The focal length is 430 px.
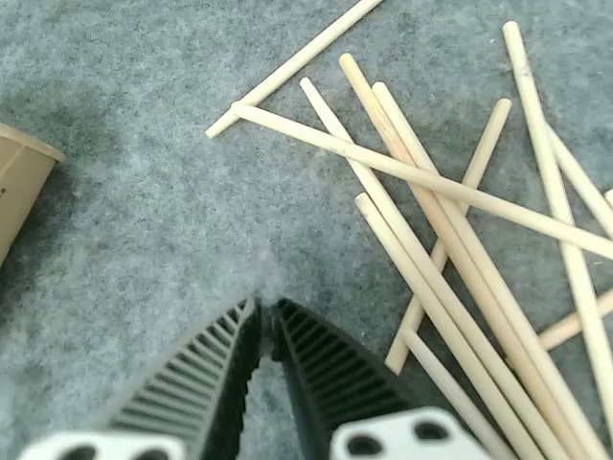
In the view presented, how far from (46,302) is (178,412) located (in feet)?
0.33

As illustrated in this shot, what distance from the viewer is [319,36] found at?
0.17 meters

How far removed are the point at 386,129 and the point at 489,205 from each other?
42 millimetres

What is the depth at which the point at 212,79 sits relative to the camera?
0.572 feet

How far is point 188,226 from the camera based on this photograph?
0.513ft

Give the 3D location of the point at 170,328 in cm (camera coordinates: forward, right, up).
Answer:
(14.9, -4.4, -3.4)

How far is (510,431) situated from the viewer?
12.6 cm

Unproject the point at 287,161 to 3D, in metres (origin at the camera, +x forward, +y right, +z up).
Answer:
(0.156, -0.003, 0.024)

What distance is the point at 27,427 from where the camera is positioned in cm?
14.8

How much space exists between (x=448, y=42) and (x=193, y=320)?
13.6 centimetres

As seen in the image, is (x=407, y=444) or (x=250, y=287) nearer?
(x=407, y=444)

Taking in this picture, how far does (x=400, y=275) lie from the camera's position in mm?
147

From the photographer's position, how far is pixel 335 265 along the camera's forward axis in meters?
0.15

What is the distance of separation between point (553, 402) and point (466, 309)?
3.5 cm

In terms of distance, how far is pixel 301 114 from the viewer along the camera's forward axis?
16.3cm

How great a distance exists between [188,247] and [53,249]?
51mm

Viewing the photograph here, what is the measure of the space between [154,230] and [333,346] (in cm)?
8.7

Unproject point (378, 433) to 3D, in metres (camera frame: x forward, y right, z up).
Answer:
(0.070, 0.013, -0.033)

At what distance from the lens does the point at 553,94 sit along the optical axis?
155 mm

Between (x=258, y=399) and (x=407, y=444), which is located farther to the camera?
(x=258, y=399)

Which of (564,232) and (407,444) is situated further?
(564,232)
